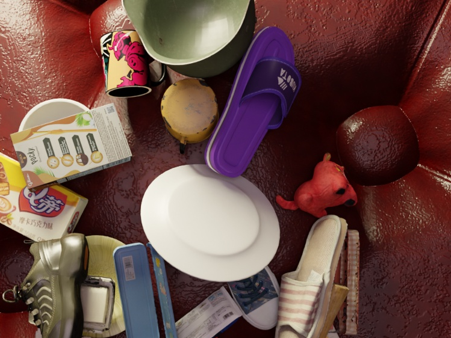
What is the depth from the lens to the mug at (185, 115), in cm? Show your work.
Opposite edges: (175, 82), (206, 139)
True size parallel to the image plane ≈ 11.3 cm
Size in pixels = sqrt((206 - 175)^2 + (139 - 82)^2) = 65 px
Focal length ≈ 550 px
Depth = focal length * true size / size in pixels = 550 * 11.3 / 65 = 95.6 cm
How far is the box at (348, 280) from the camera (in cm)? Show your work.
Opposite edges: (348, 229), (346, 334)
True size parallel to the image plane ≈ 18.3 cm
Size in pixels = sqrt((348 - 346)^2 + (334 - 229)^2) = 105 px
Depth = focal length * true size / size in pixels = 550 * 18.3 / 105 = 95.9 cm
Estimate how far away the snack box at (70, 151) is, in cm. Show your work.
Opposite edges: (19, 163), (124, 131)
True size parallel to the image plane ≈ 19.1 cm
Size in pixels = sqrt((124 - 19)^2 + (163 - 131)^2) = 110 px
Depth = focal length * true size / size in pixels = 550 * 19.1 / 110 = 95.5 cm
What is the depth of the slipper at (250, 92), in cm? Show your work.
Opposite edges: (286, 34), (220, 174)
True size parallel to the image plane ≈ 26.3 cm
Size in pixels = sqrt((286 - 220)^2 + (174 - 34)^2) = 155 px
Depth = focal length * true size / size in pixels = 550 * 26.3 / 155 = 93.3 cm
